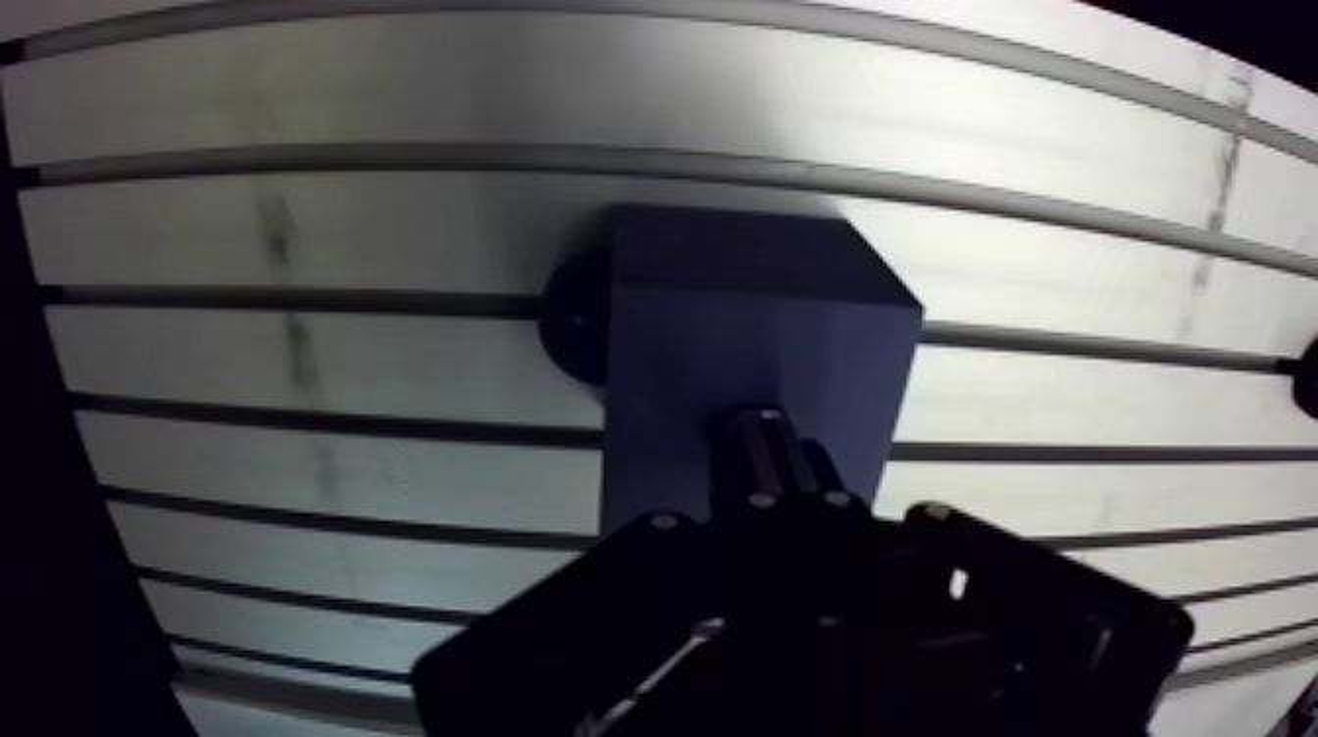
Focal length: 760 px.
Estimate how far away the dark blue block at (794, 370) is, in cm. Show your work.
Actual size ≈ 7.3 cm
Edges: (609, 369), (908, 371)
Apparent size = sqrt((908 - 609)^2 + (371 - 369)^2) = 299 px
Distance from the camera = focal length * actual size / apparent size = 760 * 7.3 / 299 = 18.6 cm
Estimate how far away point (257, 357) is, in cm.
25.2
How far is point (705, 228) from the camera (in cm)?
20.9
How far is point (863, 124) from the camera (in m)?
0.215
